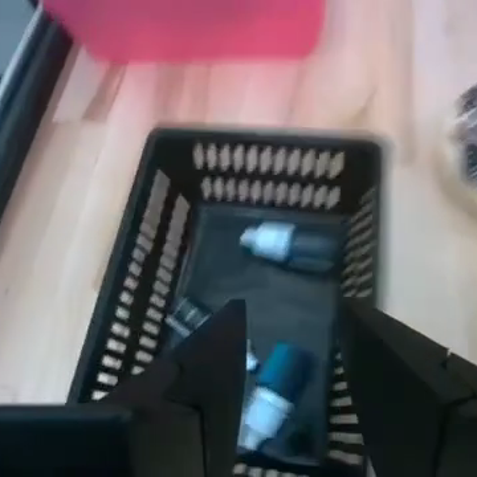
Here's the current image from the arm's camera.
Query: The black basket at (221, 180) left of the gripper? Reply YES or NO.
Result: YES.
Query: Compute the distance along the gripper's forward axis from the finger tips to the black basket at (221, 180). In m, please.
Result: 0.131 metres.
